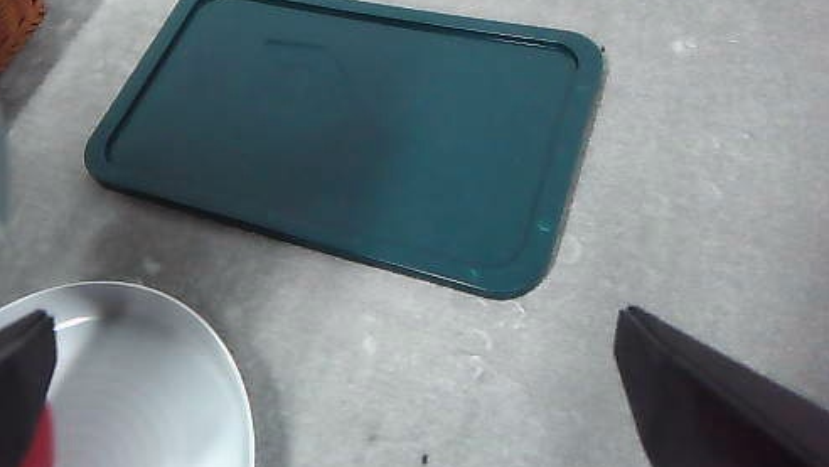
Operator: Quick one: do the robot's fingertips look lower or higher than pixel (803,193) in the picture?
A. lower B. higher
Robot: A.
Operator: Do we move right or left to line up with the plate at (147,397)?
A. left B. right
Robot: A.
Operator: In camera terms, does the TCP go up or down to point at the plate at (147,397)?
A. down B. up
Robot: A.
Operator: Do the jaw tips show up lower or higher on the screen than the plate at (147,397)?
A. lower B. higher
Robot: B.
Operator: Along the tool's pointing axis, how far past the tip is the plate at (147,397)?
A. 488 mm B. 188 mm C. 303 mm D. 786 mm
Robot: B.
